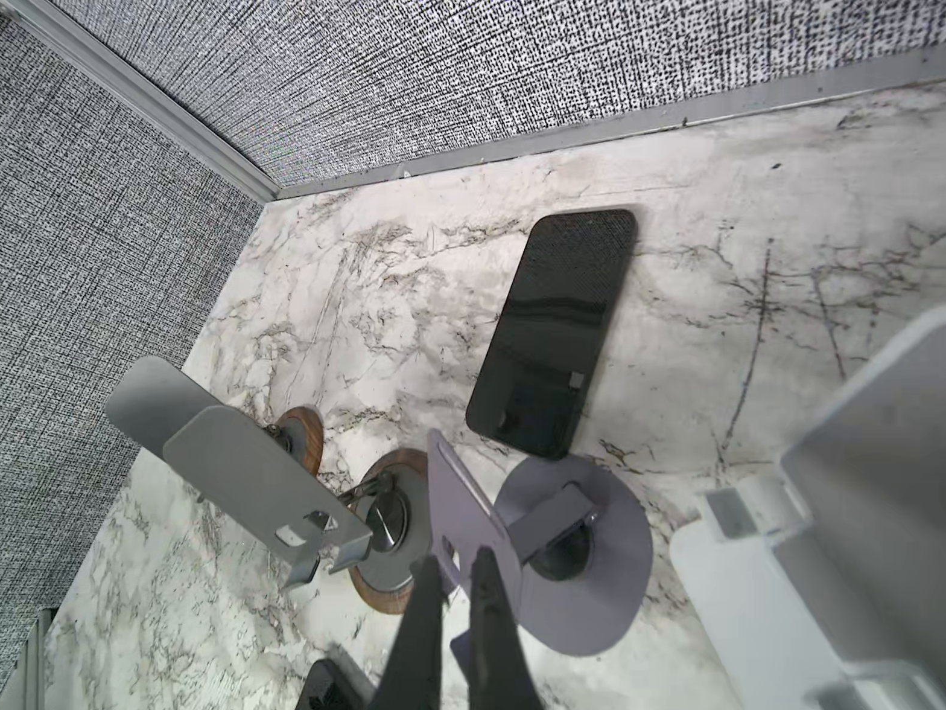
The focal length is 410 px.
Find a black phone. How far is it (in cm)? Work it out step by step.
Location: (531, 388)
Edges: (511, 446), (591, 211)
Span in the image = √((591 - 511)² + (446 - 211)²) = 248 px
Physical span ≈ 14.7 cm
Depth = focal length × physical span / span in the image = 410 × 14.7 / 248 = 24.3 cm
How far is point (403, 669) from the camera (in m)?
0.06
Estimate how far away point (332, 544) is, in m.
0.21
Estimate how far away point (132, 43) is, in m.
0.54
